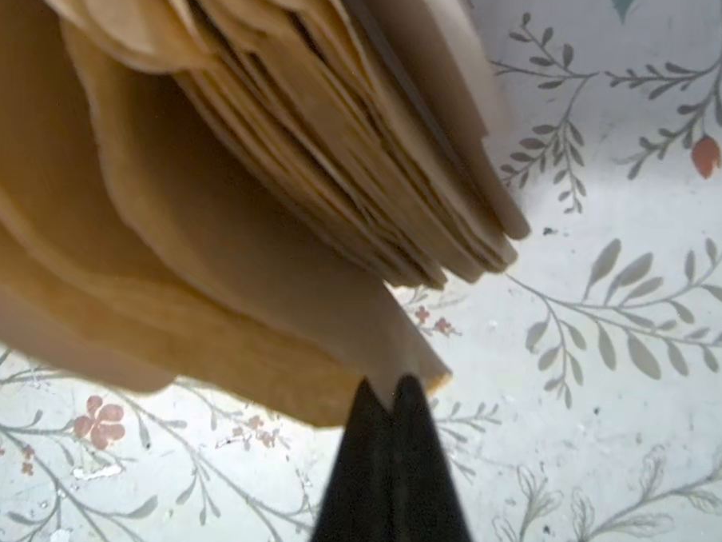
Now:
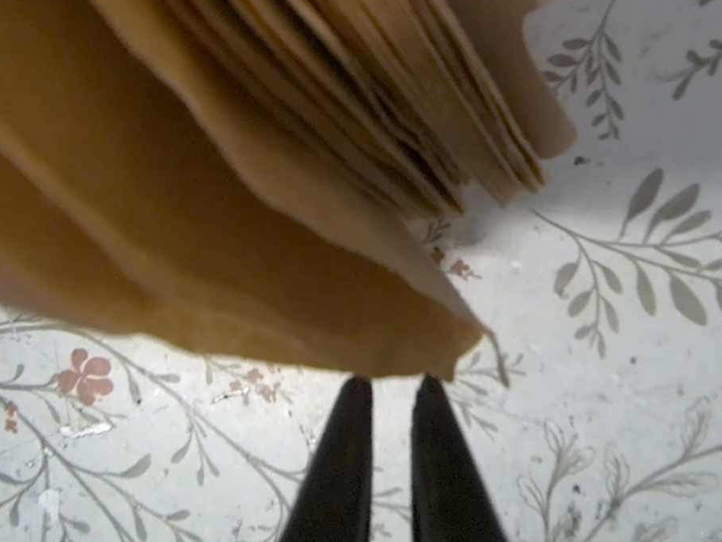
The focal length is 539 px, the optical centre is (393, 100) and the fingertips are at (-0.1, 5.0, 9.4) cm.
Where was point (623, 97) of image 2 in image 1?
[585, 177]
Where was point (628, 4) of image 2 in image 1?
[589, 96]
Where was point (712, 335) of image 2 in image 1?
[665, 388]
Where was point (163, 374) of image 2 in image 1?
[171, 420]
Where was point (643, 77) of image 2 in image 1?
[602, 159]
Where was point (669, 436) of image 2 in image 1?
[629, 481]
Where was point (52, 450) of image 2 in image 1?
[65, 492]
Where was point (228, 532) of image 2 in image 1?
out of view
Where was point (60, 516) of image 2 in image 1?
out of view
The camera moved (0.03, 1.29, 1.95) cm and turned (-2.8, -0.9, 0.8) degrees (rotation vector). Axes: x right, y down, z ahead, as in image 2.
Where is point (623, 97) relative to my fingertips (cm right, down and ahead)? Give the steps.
Same point in image 1: (585, 177)
Lens distortion: small, but non-square pixels can throw off triangulation
Estimated depth ≈ 13.3 cm
Right of the camera = (x - centre x) · depth / focal length = (623 - 393) · 13.3 / 539 = 5.7 cm
Down from the camera = (y - centre y) · depth / focal length = (97 - 100) · 13.3 / 539 = -0.1 cm
From the fingertips = (right, down, depth) - fingertips = (5.7, -0.1, 13.3) - (-0.1, 5.0, 9.4) = (5.8, -5.1, 3.9) cm
Between the fingers? no
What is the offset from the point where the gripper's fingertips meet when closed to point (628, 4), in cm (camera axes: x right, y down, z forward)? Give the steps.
Same point in image 1: (589, 96)
Lens distortion: small, but non-square pixels can throw off triangulation
Estimated depth ≈ 13.1 cm
Right of the camera = (x - centre x) · depth / focal length = (628 - 393) · 13.1 / 539 = 5.7 cm
Down from the camera = (y - centre y) · depth / focal length = (4 - 100) · 13.1 / 539 = -2.3 cm
From the fingertips = (right, down, depth) - fingertips = (5.7, -2.3, 13.1) - (-0.1, 5.0, 9.4) = (5.8, -7.3, 3.7) cm
Between the fingers? no
